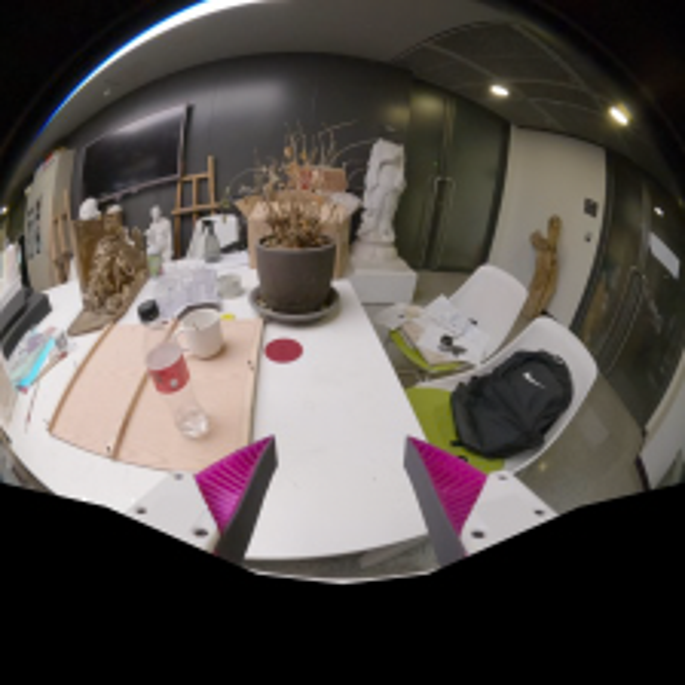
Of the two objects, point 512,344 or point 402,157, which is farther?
point 402,157

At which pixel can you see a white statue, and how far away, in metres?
(383, 191), 2.006 metres

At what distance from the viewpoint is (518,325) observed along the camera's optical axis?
8.561 feet

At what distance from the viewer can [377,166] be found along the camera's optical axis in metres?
1.932

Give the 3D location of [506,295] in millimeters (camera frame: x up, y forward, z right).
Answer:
(224, 1116, 788)

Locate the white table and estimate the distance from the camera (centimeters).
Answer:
[337, 429], 45.5 centimeters

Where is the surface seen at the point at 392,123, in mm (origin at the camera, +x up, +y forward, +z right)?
(2283, 2059, 513)

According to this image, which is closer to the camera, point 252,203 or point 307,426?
point 307,426

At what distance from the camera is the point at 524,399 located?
68.5cm

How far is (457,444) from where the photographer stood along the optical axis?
2.467ft

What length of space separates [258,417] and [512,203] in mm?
4087

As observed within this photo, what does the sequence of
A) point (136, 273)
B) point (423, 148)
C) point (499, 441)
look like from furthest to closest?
1. point (423, 148)
2. point (136, 273)
3. point (499, 441)

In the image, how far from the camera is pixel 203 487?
3.42 inches

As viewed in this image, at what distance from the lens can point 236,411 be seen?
1.491 ft

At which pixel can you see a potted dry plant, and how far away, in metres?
(298, 264), 0.626 metres

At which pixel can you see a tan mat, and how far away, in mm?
(123, 399), 413 mm

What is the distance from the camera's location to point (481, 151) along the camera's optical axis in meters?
2.521

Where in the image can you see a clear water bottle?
(169, 365)

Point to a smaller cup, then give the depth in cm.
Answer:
(194, 417), 37.0 cm

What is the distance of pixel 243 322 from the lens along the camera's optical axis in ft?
2.274

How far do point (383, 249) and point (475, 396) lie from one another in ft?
5.921

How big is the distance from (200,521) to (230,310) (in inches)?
29.90

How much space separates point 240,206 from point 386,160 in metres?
1.612
